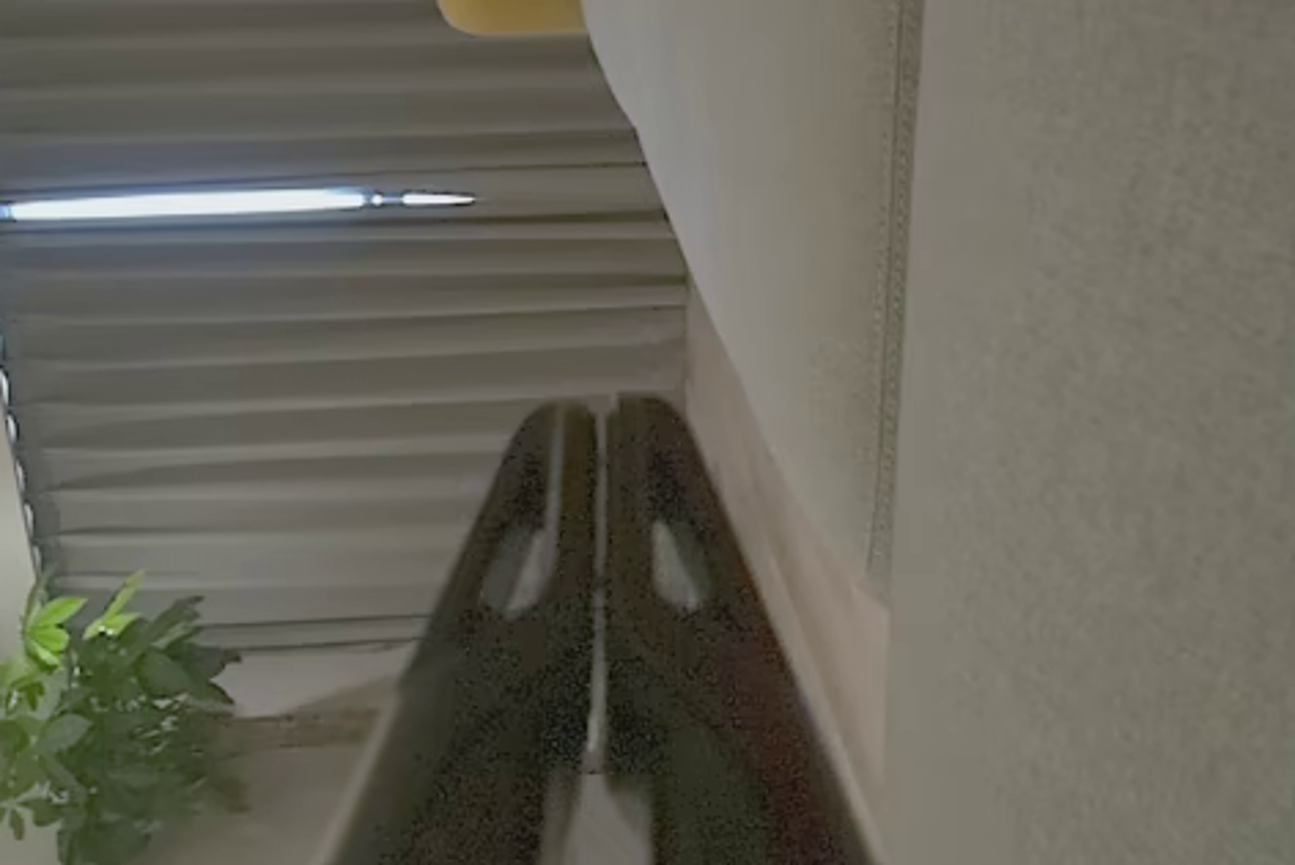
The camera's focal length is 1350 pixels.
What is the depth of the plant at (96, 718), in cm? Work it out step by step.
True size ≈ 62.8 cm
Opposite edges: (26, 632), (178, 820)
Size in pixels = √((178 − 26)² + (820 − 632)²) = 242 px
Depth = focal length × true size ÷ size in pixels = 1350 × 62.8 ÷ 242 = 350.3 cm
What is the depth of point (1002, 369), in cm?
30.5
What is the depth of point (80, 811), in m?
3.378
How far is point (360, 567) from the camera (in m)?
4.240
